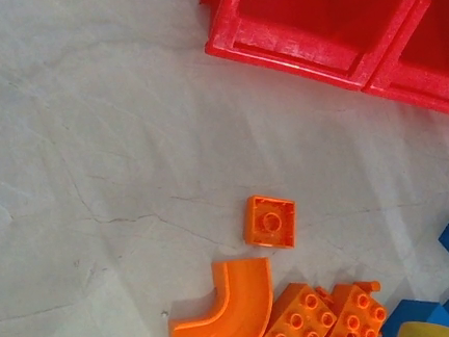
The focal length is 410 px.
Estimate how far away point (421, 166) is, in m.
0.335
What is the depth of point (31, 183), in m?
0.236
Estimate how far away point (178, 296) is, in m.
0.251
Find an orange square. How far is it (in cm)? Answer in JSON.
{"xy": [270, 215], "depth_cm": 27.1}
